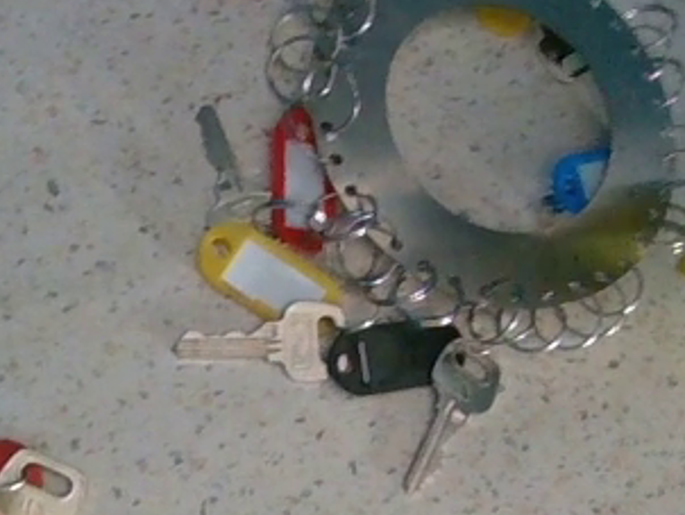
To tow the black-tagged key at [375, 359] farther from the yellow-tagged key at [259, 273], which way should the robot drag it, left or right? Format: JSON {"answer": "right"}
If the gripper ignored the item closer to the image's bottom edge, which of the yellow-tagged key at [259, 273] or the black-tagged key at [375, 359] would it pick? Format: JSON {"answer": "the yellow-tagged key"}
Suppose the black-tagged key at [375, 359] and the yellow-tagged key at [259, 273] trade spots. Would the black-tagged key at [375, 359] then be the one farther right in the image? Format: JSON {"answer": "no"}
